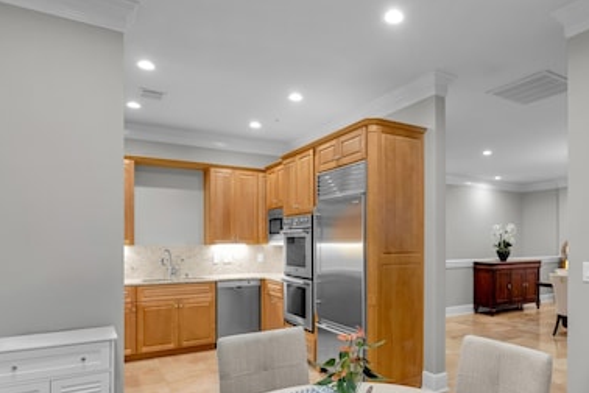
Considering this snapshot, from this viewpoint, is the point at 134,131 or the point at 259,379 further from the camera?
the point at 134,131

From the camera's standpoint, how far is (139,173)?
6174 millimetres

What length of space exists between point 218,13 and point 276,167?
9.77 ft

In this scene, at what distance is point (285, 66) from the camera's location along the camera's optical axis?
3920mm

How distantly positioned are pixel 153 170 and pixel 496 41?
4643 millimetres

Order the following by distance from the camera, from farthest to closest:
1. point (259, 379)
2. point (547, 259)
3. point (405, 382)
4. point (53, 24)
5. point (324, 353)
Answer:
point (547, 259), point (324, 353), point (405, 382), point (53, 24), point (259, 379)

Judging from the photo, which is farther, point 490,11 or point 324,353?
point 324,353

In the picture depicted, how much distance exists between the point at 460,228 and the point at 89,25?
7.48m

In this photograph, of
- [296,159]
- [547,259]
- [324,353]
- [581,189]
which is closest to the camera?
[581,189]

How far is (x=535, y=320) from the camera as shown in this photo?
685 cm

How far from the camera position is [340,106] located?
4.90 m

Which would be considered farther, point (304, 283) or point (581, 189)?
point (304, 283)

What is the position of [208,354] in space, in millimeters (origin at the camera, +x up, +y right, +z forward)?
(-1997, -1040, 5424)

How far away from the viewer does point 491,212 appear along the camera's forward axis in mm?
9132

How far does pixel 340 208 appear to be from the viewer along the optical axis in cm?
419

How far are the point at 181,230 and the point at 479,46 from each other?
4565 mm

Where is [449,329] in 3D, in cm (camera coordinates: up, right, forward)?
(-217, 252, 642)

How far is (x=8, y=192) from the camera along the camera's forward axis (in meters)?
2.85

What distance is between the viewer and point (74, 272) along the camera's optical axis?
2.93 meters

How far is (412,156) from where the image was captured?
3914 millimetres

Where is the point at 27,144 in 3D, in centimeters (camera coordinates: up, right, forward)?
(28, -154, 291)

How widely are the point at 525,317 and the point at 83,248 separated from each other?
7304 millimetres

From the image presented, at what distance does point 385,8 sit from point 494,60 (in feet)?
3.95
